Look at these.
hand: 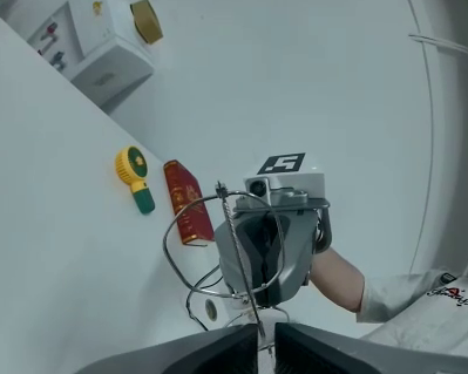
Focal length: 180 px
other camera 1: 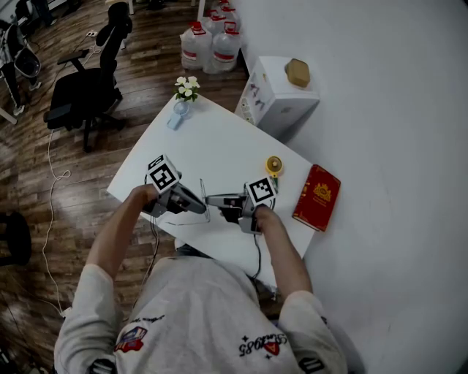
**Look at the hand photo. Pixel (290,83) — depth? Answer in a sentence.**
Its depth is about 0.699 metres.

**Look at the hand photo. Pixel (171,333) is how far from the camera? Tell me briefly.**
About 0.259 metres.

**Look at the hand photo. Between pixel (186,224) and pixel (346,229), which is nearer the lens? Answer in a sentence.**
Pixel (186,224) is closer.

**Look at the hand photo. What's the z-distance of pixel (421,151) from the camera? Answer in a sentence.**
Pixel (421,151) sits about 0.732 metres away.

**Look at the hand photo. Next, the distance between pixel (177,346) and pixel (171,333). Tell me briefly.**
~0.291 metres

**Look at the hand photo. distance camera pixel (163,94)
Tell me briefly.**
0.712 metres.

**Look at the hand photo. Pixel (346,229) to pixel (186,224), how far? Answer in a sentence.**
My estimate is 0.746 metres.

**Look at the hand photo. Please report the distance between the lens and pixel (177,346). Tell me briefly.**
0.062 metres from the camera.

